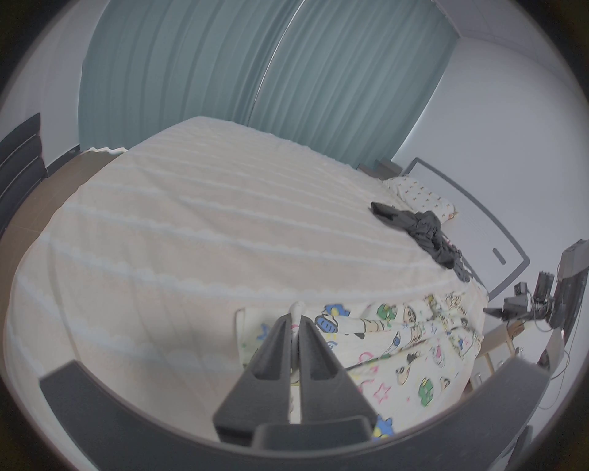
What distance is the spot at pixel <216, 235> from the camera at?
21.4 cm
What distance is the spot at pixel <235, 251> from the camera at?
20.9 cm
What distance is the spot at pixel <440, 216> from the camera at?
101.2 cm
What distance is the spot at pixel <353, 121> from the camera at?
126.5 cm
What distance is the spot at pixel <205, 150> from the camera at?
41.4 cm
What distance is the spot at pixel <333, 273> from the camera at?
25.4 cm
